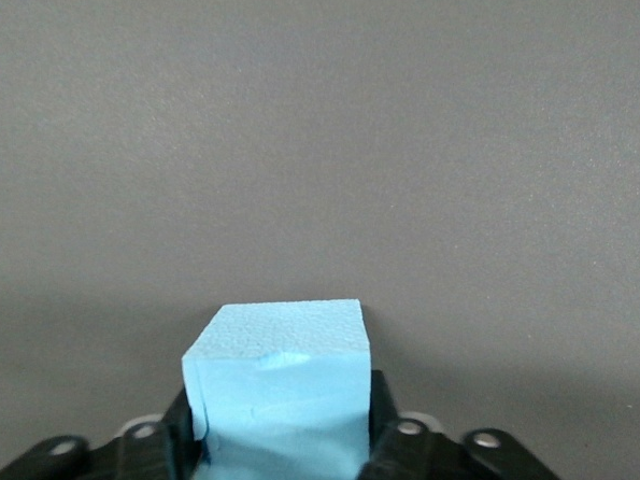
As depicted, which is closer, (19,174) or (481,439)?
(481,439)

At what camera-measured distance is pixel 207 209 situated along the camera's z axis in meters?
0.187

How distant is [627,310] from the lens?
0.187 m

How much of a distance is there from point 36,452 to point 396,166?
0.526 ft

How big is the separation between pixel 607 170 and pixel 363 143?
11.0 cm

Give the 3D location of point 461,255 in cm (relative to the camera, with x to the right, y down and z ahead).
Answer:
(6.3, 0.7, 18.7)

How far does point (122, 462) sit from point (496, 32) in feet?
0.696

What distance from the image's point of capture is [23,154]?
0.191m

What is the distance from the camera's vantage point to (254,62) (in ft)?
0.609

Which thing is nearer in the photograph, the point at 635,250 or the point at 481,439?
the point at 481,439

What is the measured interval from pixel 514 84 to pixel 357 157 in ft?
0.253

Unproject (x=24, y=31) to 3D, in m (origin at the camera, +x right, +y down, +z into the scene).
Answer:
(-0.137, -0.096, 0.193)

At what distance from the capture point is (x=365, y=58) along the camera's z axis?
0.186 meters

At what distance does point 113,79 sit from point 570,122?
0.674 ft

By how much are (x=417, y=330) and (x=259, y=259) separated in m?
0.078

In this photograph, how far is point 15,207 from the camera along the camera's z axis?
190 mm

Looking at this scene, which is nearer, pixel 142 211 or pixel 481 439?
pixel 481 439

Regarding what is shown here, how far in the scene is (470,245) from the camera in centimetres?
18.7

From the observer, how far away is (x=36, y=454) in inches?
4.03

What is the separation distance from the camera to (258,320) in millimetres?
161

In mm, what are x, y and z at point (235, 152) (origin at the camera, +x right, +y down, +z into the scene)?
(-38, -39, 185)
